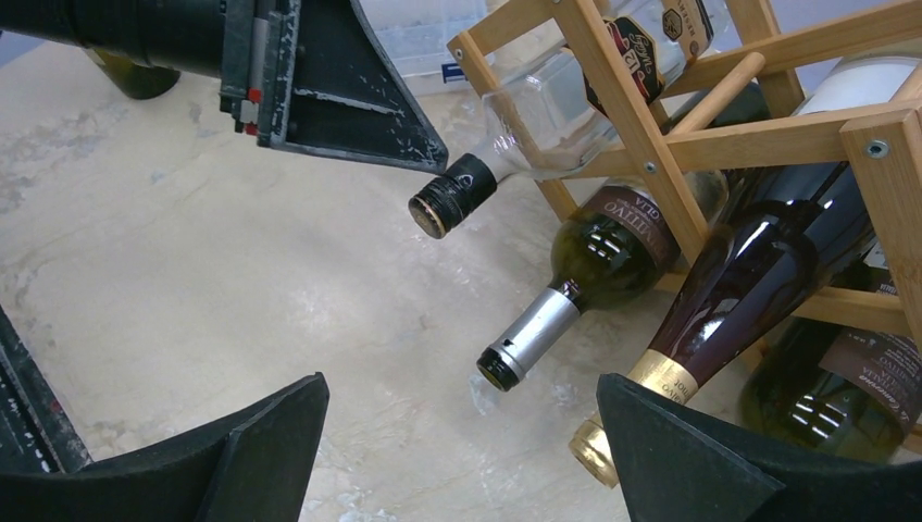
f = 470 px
How far and in which direction is the brown label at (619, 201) from the gripper's fingertips? Give it as x, y, z in inches using camera axes x right, y down, z forward. -> 3.9, -3.1, 6.2
